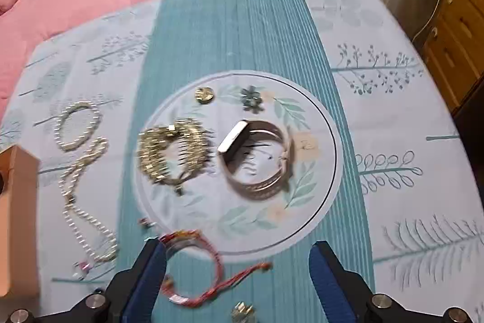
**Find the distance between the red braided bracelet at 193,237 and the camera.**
About 23.4 cm

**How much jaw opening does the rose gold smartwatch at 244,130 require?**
About 6.6 cm

